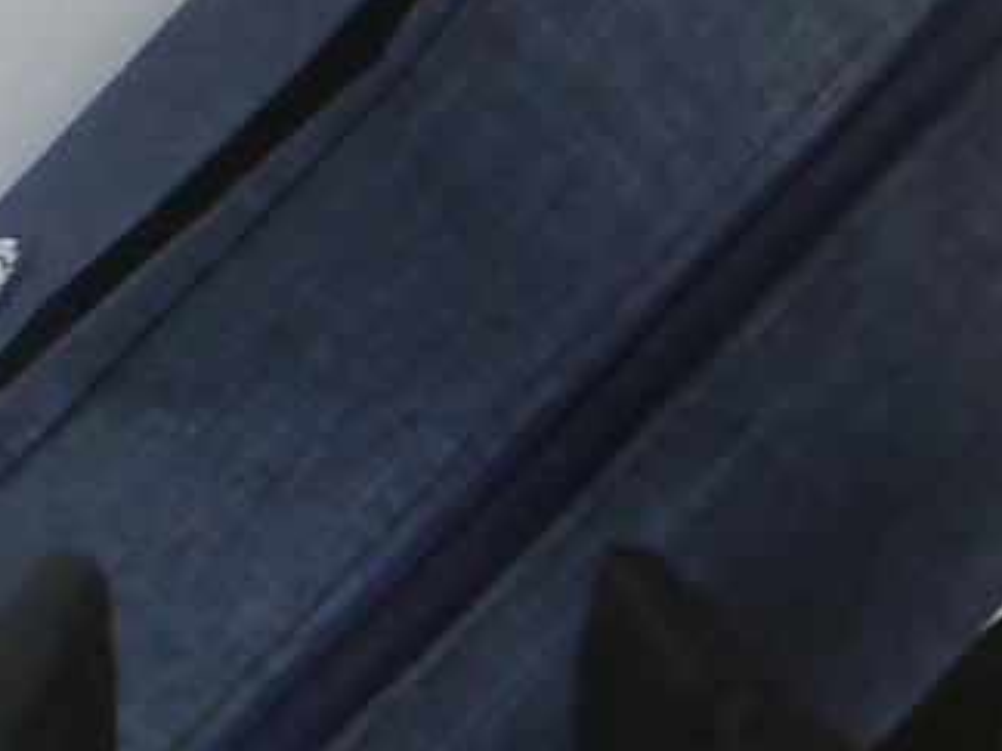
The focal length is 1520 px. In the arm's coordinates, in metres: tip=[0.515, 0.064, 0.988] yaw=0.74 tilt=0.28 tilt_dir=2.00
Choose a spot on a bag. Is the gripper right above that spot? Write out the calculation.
Bag: pixel (712, 146)
Spot straight below the gripper: (301, 510)
Error right in the picture ≈ 0.046 m
Error up in the picture ≈ 0.043 m
Picture right, in the arm's axes = (cos(yaw), sin(yaw)) = (cos(0.74), sin(0.74)) = (0.738, 0.674)
Picture up, in the arm's axes = (-sin(yaw), cos(yaw)) = (-0.674, 0.738)
Move = error right * picture right + error up * picture up = 0.046 * (0.738, 0.674) + 0.043 * (-0.674, 0.738) = (0.005, 0.063) m
Goal = tip + move = (0.515, 0.064) + (0.005, 0.063) = (0.520, 0.127) m
Length of the move = sqrt(0.005^2 + 0.063^2) = 0.063 m
Lined up (within 0.02 m)? 0.063 >= 0.02, so no
